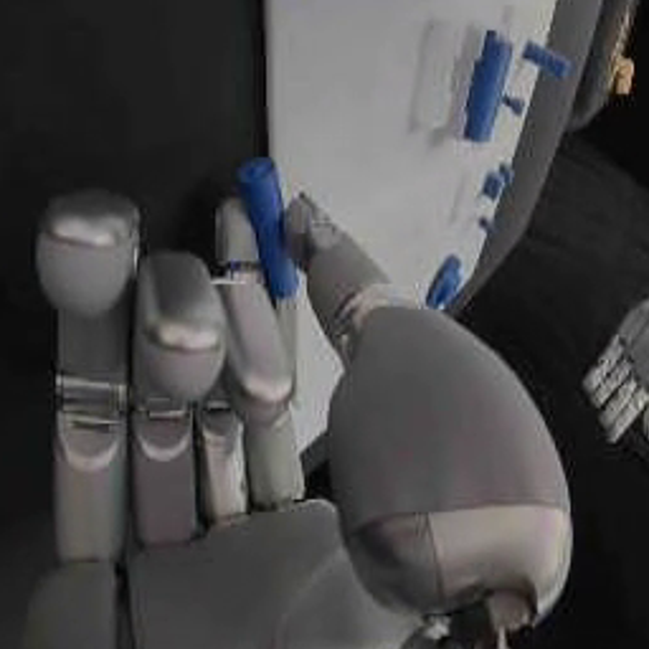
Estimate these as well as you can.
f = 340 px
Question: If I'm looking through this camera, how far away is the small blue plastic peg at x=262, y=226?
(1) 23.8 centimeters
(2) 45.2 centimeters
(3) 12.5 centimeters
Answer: (3) 12.5 centimeters

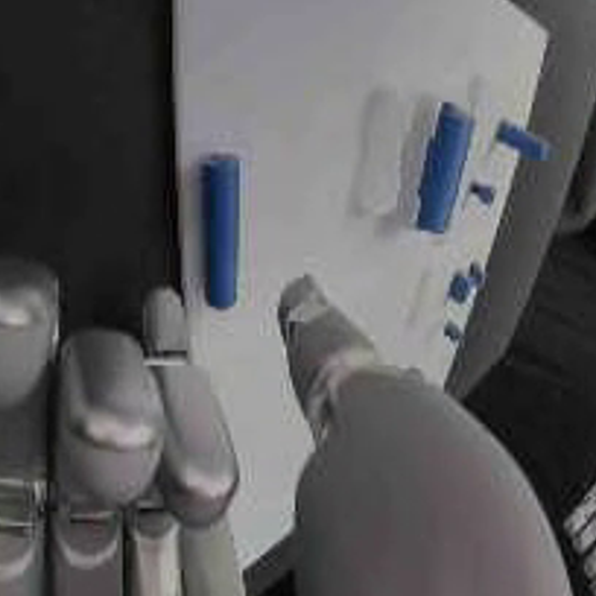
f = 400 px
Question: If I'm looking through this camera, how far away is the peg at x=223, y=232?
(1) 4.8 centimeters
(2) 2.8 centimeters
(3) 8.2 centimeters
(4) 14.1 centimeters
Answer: (4) 14.1 centimeters

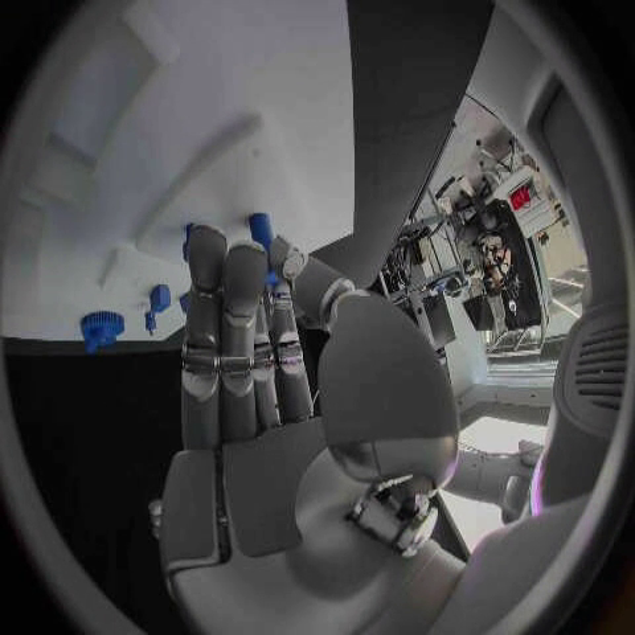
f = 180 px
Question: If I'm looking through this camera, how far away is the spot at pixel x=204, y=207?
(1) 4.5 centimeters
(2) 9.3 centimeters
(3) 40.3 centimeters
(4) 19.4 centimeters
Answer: (2) 9.3 centimeters

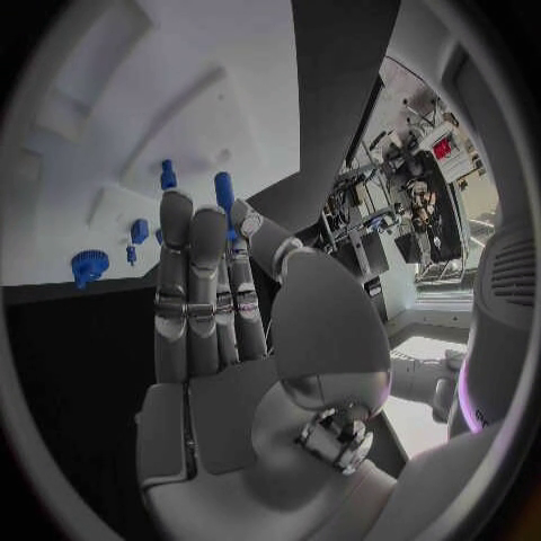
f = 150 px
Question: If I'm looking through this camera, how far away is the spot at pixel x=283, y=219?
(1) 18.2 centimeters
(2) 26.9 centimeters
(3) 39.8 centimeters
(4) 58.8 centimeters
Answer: (3) 39.8 centimeters

